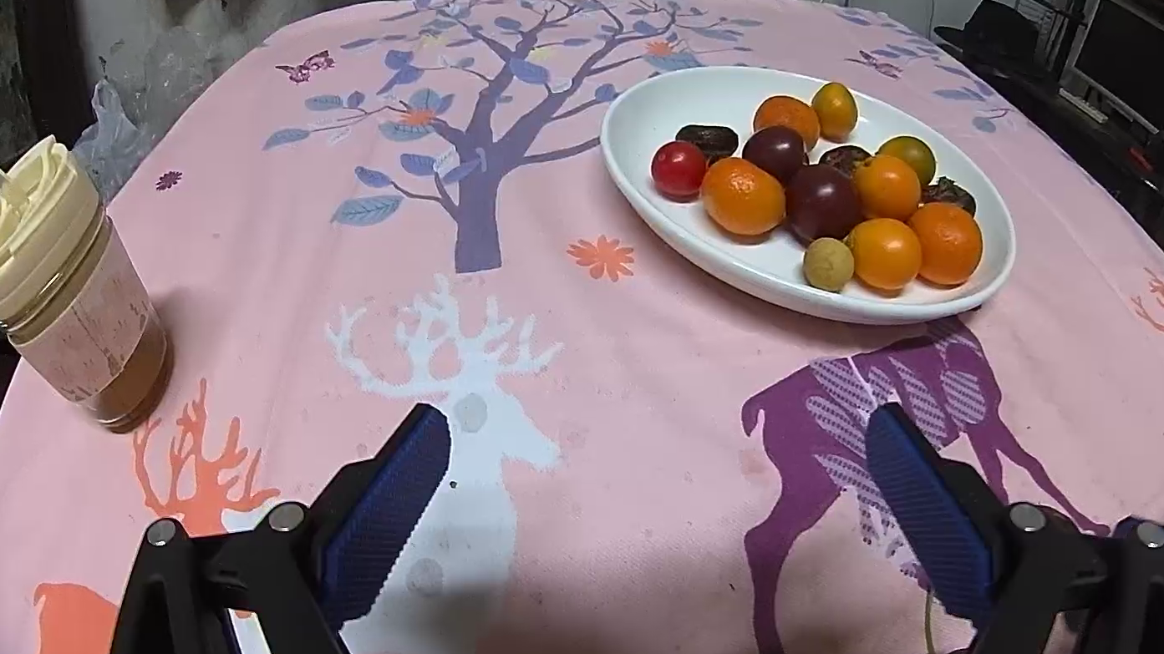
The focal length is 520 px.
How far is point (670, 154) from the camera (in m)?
0.266
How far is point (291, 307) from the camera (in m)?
0.202
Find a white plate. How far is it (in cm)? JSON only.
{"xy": [647, 115], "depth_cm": 32.3}
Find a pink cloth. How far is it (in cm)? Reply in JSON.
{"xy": [652, 586], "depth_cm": 14.3}
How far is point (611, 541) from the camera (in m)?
0.153
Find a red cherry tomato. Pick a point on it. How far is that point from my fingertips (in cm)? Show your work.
Where the fingertips would meet: at (655, 401), depth ≈ 13.1 cm
Red cherry tomato: at (679, 164), depth ≈ 26.6 cm
Ahead = object depth - fingertip depth = 26.6 - 13.1 = 13.5 cm
Right of the fingertips ≈ 1.2 cm
Down from the fingertips ≈ -8.9 cm
Straight-line distance = √(ahead² + right² + down²) = √(13.5² + 1.2² + (-8.9)²) = 16.2 cm
